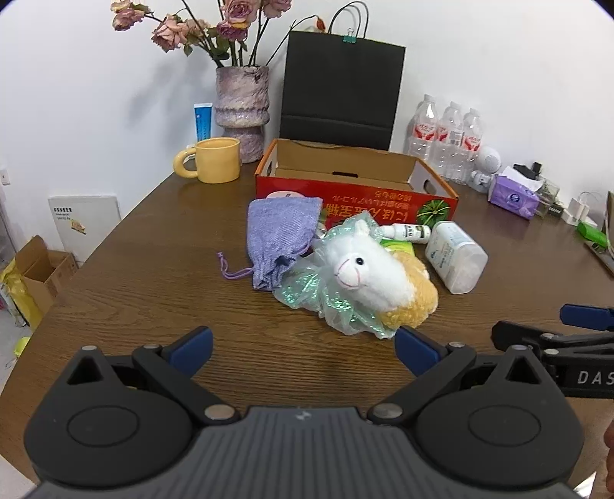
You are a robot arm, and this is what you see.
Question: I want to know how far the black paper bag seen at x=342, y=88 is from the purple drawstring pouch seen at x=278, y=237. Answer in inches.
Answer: They're about 16.6 in apart.

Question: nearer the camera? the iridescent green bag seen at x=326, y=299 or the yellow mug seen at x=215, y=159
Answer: The iridescent green bag is in front.

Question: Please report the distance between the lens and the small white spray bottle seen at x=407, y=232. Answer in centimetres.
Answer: 40.3 cm or so.

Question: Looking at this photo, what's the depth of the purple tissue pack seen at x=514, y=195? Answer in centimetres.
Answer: Depth: 57.6 cm.

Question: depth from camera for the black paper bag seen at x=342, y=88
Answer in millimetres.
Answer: Roughly 532 mm from the viewpoint.

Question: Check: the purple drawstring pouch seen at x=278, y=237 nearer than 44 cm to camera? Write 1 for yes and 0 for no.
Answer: 1

